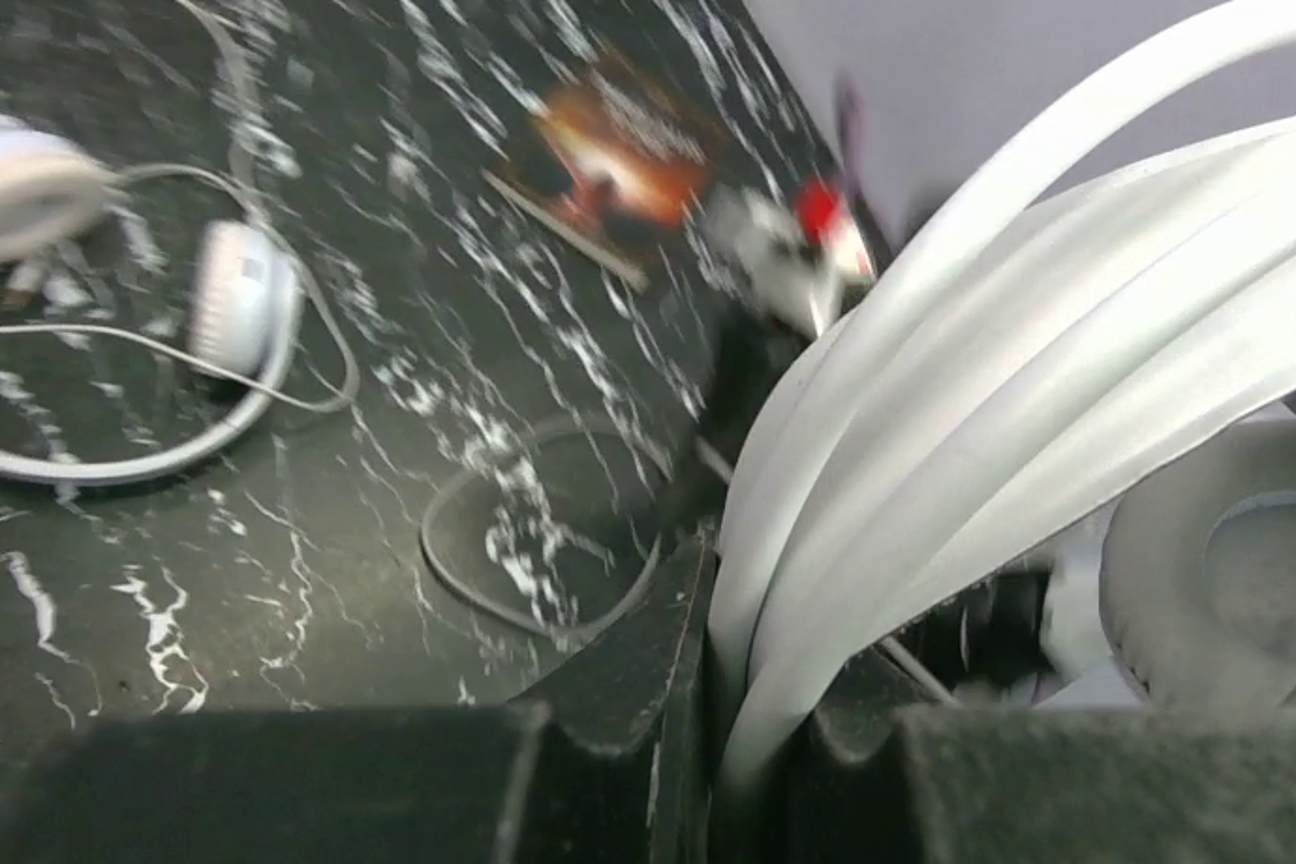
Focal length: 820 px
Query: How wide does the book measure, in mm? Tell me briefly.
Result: In reality, the book is 155 mm wide.
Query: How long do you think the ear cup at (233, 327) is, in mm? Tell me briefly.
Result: The physical length of the ear cup at (233, 327) comes to roughly 82 mm.
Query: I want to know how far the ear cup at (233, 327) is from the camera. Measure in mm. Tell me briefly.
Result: Looking through the camera, the ear cup at (233, 327) is about 439 mm away.
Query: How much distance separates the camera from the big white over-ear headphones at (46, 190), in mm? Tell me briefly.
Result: The big white over-ear headphones at (46, 190) appears at a camera distance of 422 mm.
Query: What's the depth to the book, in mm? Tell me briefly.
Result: From where the picture was taken, the book is about 695 mm away.
